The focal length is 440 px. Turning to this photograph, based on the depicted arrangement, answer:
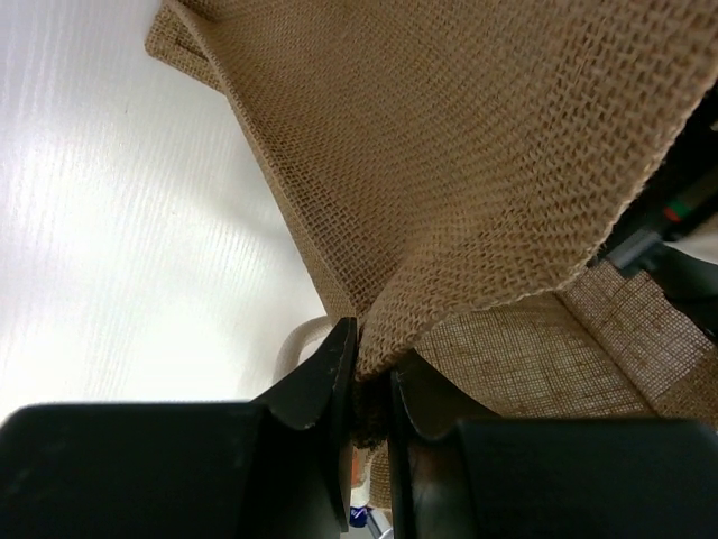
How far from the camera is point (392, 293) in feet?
0.390

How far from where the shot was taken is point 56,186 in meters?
0.238

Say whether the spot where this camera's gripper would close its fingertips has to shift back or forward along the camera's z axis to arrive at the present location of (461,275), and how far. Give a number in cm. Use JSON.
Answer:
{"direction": "back", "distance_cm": 4.4}

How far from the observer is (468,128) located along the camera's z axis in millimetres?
123

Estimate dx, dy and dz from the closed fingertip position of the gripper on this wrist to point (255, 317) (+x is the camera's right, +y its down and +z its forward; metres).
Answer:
(-0.089, 0.019, 0.205)

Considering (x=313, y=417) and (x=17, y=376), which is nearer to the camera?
(x=313, y=417)

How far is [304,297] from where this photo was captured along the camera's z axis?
0.369m

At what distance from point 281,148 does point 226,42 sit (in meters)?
0.077

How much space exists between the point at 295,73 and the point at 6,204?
177mm

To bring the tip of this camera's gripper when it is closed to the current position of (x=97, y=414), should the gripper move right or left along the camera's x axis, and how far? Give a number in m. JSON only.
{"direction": "left", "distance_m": 0.022}

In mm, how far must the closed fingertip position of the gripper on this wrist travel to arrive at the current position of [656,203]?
109

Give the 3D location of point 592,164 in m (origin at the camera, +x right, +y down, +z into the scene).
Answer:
(0.049, -0.023, 0.093)

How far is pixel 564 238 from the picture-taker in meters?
0.096

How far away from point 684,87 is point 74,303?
1.044ft

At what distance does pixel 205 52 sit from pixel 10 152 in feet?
0.395

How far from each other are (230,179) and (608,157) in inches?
9.39

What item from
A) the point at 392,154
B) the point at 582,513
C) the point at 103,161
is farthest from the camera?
the point at 103,161

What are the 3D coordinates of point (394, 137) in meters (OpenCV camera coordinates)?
(0.010, -0.044, 0.145)

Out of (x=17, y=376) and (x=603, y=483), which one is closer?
(x=603, y=483)

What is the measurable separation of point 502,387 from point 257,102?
0.203 meters

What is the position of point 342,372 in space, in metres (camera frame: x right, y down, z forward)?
(-0.005, 0.023, 0.098)

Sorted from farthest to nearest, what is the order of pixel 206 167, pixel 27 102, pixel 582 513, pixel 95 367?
pixel 95 367
pixel 206 167
pixel 27 102
pixel 582 513

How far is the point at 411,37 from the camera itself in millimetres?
143

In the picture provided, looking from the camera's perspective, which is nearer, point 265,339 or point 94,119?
point 94,119

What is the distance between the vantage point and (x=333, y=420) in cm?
7.4

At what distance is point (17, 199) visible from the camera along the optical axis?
0.232 meters

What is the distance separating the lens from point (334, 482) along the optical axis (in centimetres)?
7.7
